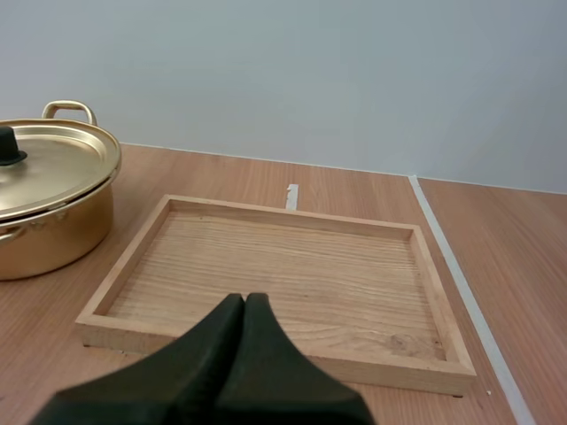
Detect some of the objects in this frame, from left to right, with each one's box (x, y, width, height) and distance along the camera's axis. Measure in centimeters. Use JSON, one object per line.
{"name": "gold pot with lid", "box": [0, 100, 121, 180], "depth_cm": 26.9}
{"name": "wooden tray", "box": [77, 196, 398, 199], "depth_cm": 27.8}

